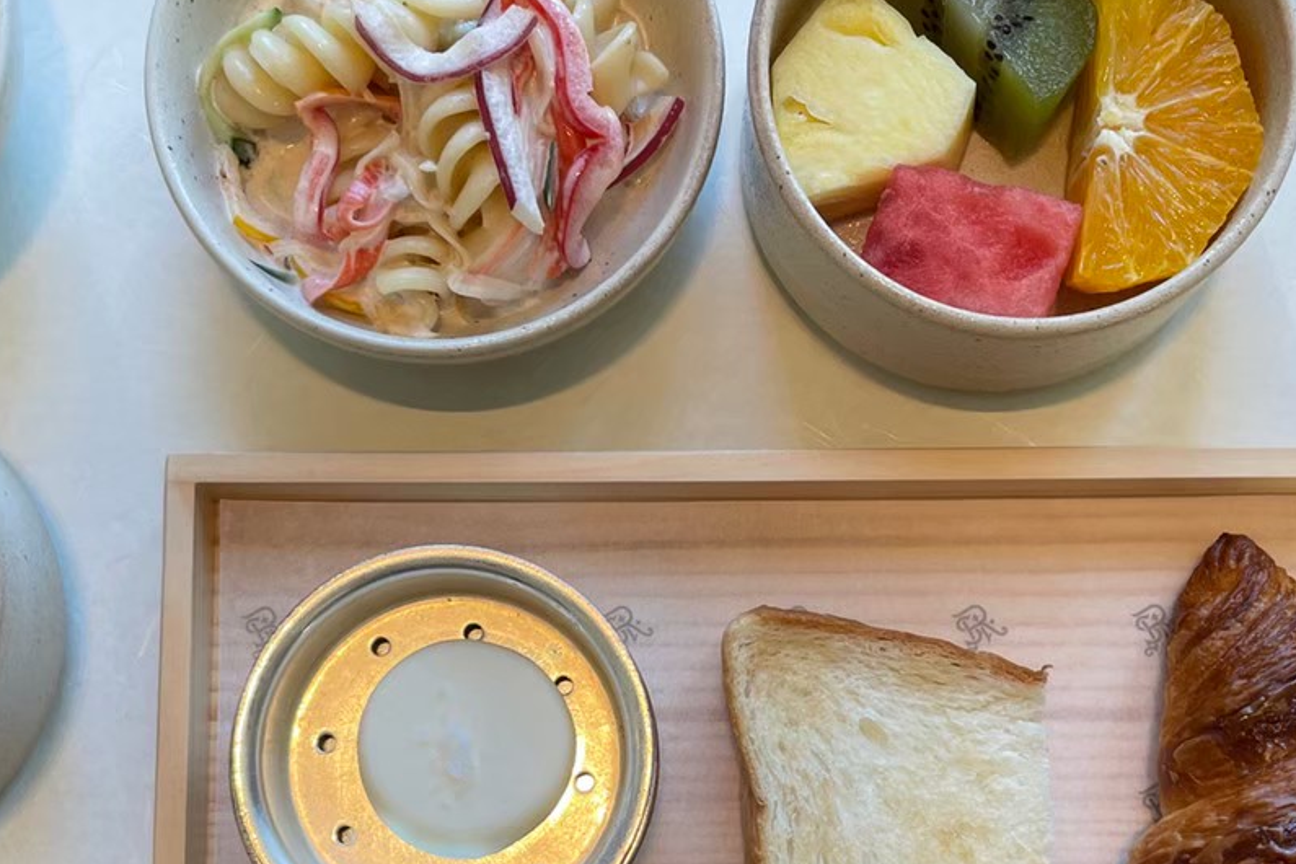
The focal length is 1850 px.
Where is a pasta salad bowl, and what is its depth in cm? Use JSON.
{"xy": [434, 80], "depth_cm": 31.6}
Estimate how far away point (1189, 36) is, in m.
0.324
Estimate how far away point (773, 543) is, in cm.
34.2
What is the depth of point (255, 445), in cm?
34.4
